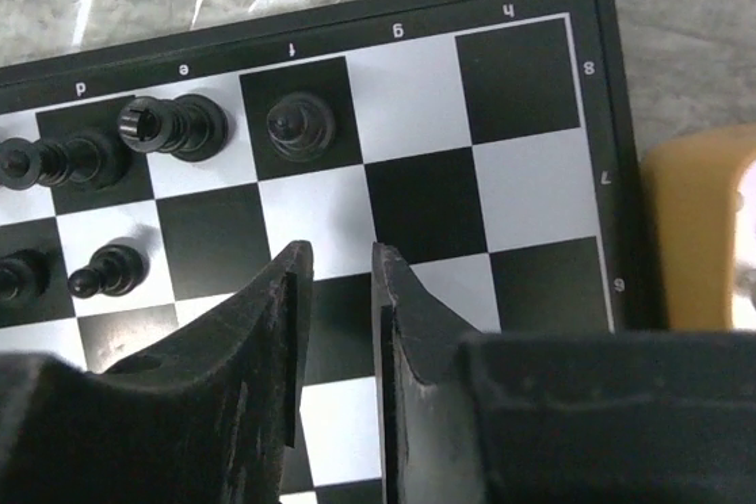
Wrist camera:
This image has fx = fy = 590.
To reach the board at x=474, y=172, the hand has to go right.
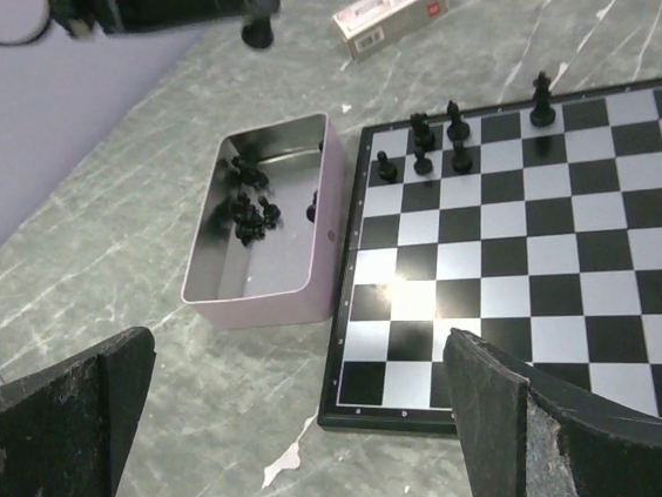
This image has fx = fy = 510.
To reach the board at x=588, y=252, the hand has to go right.
